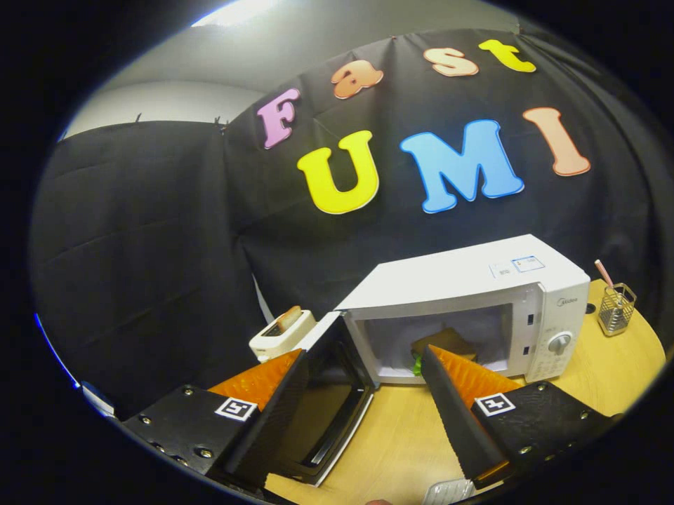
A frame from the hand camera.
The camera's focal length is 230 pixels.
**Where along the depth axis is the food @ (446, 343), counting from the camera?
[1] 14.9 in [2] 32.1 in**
1

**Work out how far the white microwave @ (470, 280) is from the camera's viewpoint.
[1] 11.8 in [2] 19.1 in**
1

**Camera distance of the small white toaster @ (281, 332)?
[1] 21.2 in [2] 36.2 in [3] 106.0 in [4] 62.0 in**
1

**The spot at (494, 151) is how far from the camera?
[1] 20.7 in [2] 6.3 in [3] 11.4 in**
1

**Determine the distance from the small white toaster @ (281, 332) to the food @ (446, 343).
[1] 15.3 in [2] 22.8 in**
1

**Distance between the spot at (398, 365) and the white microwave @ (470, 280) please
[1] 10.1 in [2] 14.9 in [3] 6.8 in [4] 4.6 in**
1

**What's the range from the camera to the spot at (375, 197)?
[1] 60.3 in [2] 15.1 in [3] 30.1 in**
3

